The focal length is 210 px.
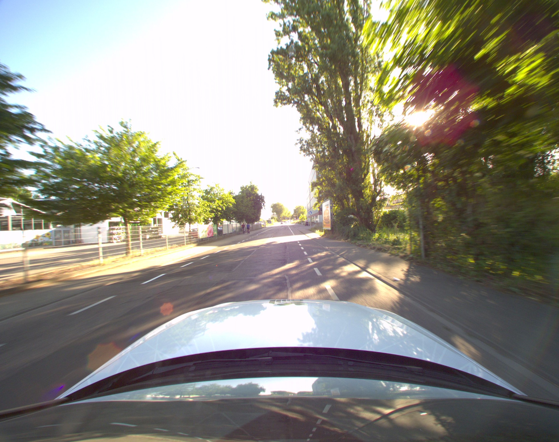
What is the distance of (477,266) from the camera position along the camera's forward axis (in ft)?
16.5

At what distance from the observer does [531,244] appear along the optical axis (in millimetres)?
3828

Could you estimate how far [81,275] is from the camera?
773 centimetres

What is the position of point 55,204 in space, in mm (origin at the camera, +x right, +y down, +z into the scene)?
(-9345, -603, 8594)

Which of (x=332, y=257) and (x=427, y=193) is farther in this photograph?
(x=332, y=257)

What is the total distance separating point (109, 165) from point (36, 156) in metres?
2.37

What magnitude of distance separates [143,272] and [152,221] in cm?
691

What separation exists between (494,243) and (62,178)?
13941 millimetres

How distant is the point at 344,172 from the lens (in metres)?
18.7

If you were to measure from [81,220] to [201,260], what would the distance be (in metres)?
5.84

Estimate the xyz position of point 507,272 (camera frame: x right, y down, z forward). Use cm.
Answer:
(459, 107, 429)

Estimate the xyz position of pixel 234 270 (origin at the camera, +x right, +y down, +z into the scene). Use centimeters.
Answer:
(-161, 166, 697)

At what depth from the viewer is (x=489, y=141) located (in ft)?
14.3

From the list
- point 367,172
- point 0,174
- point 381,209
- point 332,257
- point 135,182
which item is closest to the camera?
point 0,174

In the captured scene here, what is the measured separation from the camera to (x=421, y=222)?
6.52m

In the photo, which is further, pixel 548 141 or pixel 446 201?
pixel 446 201

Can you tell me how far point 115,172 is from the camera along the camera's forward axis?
1012 cm

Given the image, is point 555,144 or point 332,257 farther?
point 332,257

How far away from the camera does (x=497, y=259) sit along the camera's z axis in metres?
4.37

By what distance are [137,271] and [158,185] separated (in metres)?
4.52

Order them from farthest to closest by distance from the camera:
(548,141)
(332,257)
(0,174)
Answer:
(332,257)
(0,174)
(548,141)

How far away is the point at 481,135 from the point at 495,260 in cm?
275

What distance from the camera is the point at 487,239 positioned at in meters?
4.55
